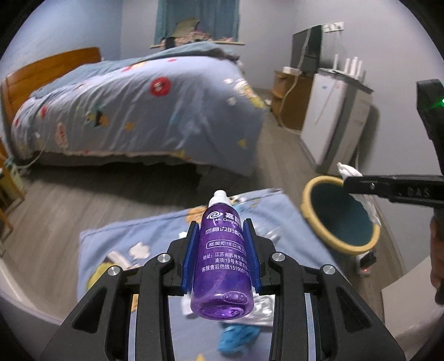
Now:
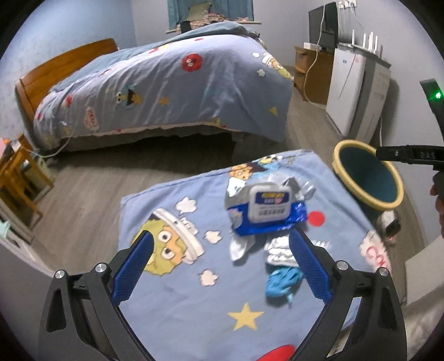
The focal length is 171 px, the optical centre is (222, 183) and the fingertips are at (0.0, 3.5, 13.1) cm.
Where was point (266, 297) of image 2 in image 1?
[220, 352]
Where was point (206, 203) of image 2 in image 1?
[159, 250]
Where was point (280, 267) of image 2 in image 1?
[235, 324]
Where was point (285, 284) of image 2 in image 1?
[239, 342]
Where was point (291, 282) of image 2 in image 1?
[246, 341]
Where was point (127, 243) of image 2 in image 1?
[84, 283]
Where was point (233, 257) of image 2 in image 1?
[185, 311]
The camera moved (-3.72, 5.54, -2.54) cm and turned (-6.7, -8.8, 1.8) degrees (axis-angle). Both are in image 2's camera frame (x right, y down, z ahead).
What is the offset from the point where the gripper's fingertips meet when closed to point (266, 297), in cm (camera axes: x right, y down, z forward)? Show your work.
Match in image 1: (220, 352)
Lens distortion: too large to triangulate
Depth by eye ≈ 22.2 cm
Right of the camera ≈ 7.0 cm
Down from the camera ≈ 18.2 cm
Offset = (right, down, depth) - fingertips = (7.0, 18.2, 22.2) - (0.0, 3.5, 13.1) = (7.0, 14.7, 9.1) cm
Between the fingers? no
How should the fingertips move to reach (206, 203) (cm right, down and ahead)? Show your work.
Match in image 1: (159, 250)
Lens distortion: too large to triangulate
Depth by eye ≈ 35.6 cm
Right of the camera = (x - centre x) * depth / focal length = (206 - 222) * 35.6 / 171 = -3.3 cm
Down from the camera = (y - centre y) * depth / focal length = (203 - 183) * 35.6 / 171 = 4.2 cm
Offset = (right, down, depth) - fingertips = (-3.3, 4.2, 35.6) - (0.0, 3.5, 13.1) = (-3.3, 0.7, 22.5) cm
Between the fingers? no
